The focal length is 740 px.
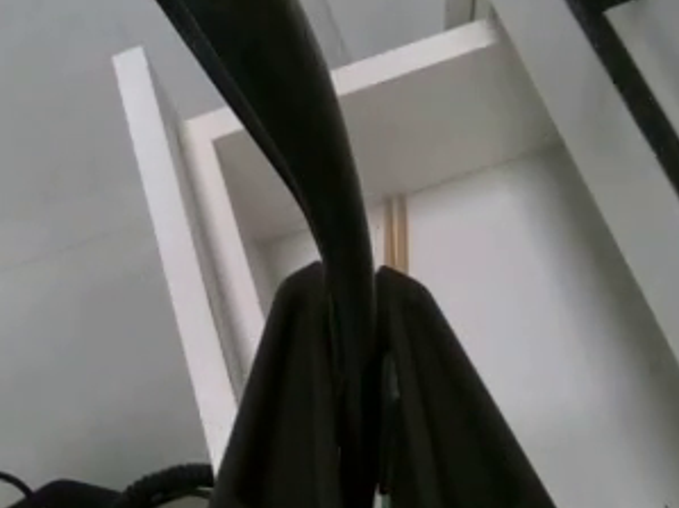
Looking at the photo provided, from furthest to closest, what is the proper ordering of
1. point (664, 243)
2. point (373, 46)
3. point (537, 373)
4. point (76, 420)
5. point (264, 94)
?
point (76, 420) > point (373, 46) > point (537, 373) > point (664, 243) > point (264, 94)

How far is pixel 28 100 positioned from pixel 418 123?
32.95 inches

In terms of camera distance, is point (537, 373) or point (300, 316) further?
point (537, 373)

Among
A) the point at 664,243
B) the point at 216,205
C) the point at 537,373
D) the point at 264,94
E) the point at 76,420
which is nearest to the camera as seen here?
the point at 264,94

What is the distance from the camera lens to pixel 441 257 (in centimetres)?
51.1

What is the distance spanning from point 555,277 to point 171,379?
555mm

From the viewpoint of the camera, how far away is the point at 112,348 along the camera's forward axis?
3.048 feet

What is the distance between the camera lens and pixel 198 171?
16.17 inches

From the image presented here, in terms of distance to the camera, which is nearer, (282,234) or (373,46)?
(282,234)

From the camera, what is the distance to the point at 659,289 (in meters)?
0.290

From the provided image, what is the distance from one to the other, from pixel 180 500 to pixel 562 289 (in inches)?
14.47

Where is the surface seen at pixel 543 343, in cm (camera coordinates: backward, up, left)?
(-47.8, -5.9, -13.0)

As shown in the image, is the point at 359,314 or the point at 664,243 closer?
the point at 359,314

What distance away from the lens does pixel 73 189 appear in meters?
1.031

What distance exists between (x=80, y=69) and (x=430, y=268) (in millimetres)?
804

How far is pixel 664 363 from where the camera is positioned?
1.518 feet

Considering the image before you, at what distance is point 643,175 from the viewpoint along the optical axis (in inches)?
10.83

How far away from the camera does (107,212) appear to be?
1.006m

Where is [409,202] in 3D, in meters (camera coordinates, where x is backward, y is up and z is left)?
(-0.530, 0.034, -0.048)

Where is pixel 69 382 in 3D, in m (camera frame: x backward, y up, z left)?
(-0.921, -0.166, 0.350)

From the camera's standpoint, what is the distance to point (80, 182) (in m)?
1.033

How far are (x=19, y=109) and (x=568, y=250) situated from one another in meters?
0.899

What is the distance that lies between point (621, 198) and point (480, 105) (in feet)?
0.599
